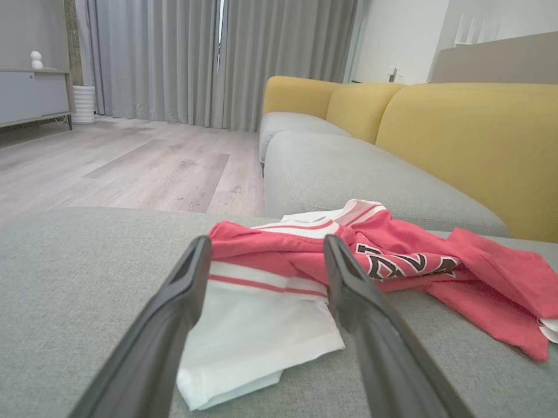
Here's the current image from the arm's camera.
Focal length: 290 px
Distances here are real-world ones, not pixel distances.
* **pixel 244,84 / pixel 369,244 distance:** 3.49 meters
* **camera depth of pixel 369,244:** 0.30 meters
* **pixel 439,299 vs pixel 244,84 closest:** pixel 439,299
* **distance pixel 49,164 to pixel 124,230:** 1.75 meters
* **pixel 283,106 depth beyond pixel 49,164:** 1.12 meters
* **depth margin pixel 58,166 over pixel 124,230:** 1.25 meters
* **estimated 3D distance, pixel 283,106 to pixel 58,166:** 1.89 meters
